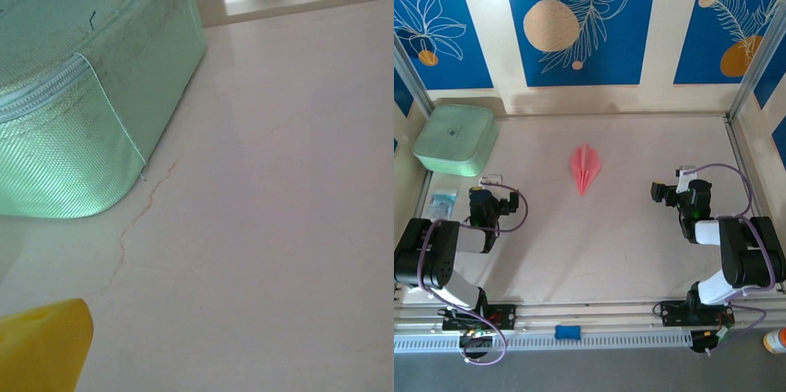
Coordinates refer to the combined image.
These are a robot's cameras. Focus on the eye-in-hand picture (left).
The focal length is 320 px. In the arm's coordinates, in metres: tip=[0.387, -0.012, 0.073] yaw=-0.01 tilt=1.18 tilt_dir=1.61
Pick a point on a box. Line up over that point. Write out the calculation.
Box: pixel (65, 106)
Where the gripper would land: (267, 368)
Gap right in the image ~ -0.100 m
Gap up in the image ~ 0.117 m
Image right, in the arm's axes = (cos(yaw), sin(yaw)) = (cos(-0.01), sin(-0.01)) = (1.000, -0.010)
Image up, in the arm's axes = (-sin(yaw), cos(yaw)) = (0.010, 1.000)
Move = gap right * image right + gap up * image up = -0.100 * (1.000, -0.010) + 0.117 * (0.010, 1.000) = (-0.099, 0.118) m
New position = tip + move = (0.387, -0.012) + (-0.099, 0.118) = (0.288, 0.106) m
Length of the move = sqrt((-0.099)**2 + 0.118**2) = 0.154 m
Lined up before moving (within 0.02 m)? 0.154 >= 0.02, so no
